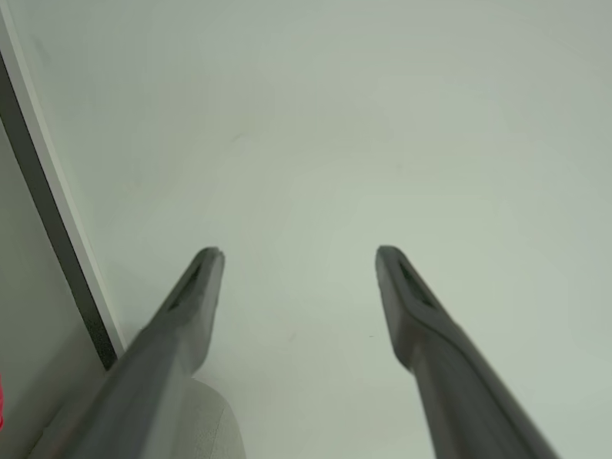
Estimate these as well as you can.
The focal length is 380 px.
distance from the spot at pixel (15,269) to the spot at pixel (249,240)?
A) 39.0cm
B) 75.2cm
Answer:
A) 39.0cm
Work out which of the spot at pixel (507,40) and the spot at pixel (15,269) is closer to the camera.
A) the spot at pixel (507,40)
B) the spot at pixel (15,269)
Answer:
A) the spot at pixel (507,40)
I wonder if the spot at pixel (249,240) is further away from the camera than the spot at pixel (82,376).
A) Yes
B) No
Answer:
B) No
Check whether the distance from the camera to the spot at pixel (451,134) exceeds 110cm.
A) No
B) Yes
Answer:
A) No
